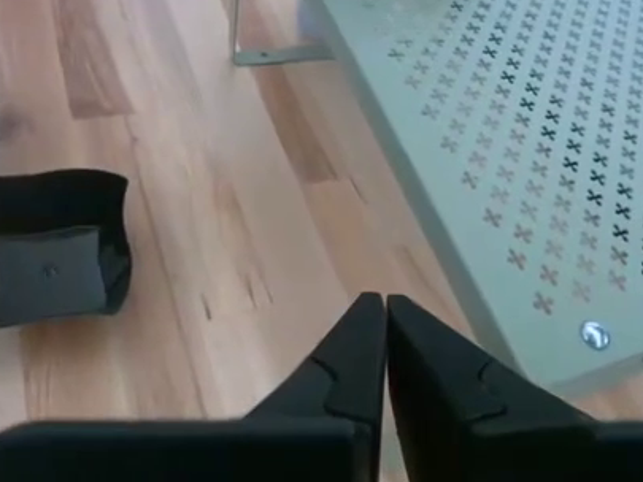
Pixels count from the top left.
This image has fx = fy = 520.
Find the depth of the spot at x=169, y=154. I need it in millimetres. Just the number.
344
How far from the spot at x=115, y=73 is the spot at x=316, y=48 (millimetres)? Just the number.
160
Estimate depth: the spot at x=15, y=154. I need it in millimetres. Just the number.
321
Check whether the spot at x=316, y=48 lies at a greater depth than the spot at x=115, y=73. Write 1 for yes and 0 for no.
1
